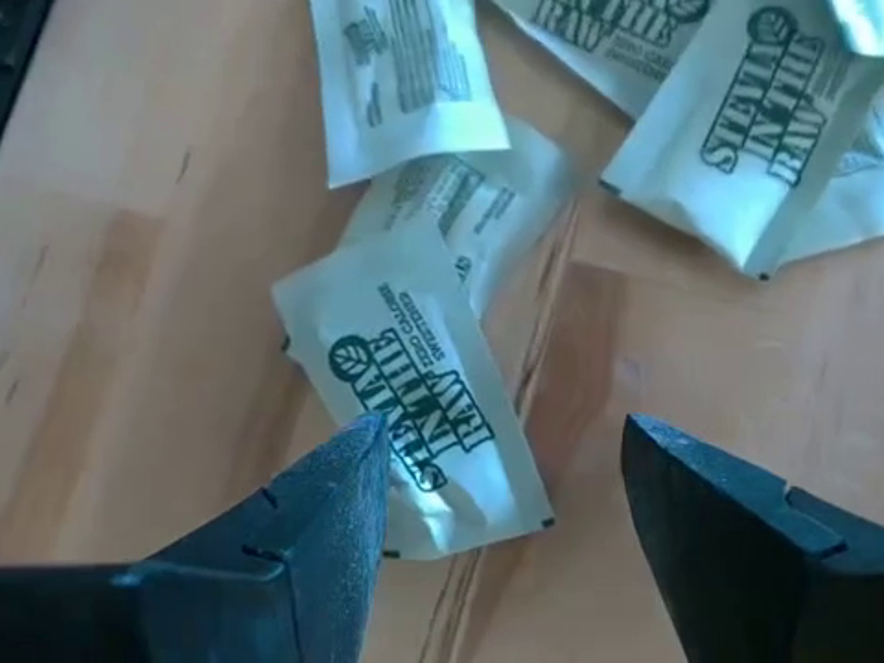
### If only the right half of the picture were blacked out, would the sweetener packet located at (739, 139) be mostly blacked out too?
Yes

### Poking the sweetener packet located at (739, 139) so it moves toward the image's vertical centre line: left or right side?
Right

